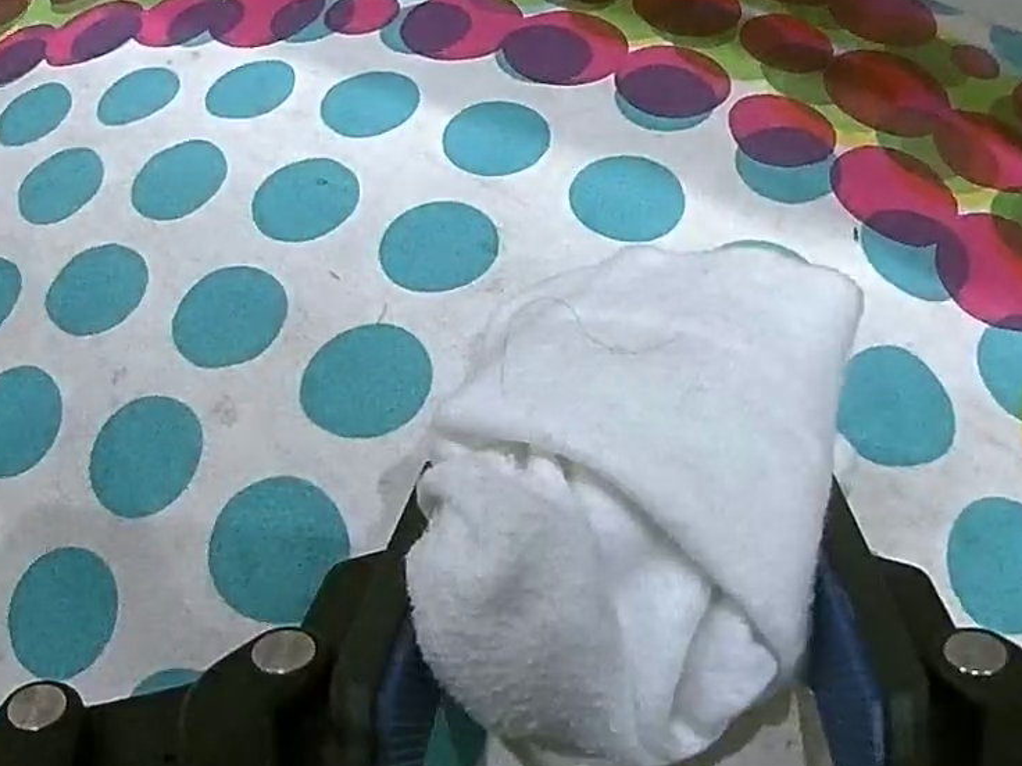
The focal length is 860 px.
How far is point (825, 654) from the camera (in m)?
0.09
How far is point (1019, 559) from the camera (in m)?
0.13
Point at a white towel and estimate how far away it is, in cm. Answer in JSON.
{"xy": [624, 493], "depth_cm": 8.8}
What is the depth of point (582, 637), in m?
0.08
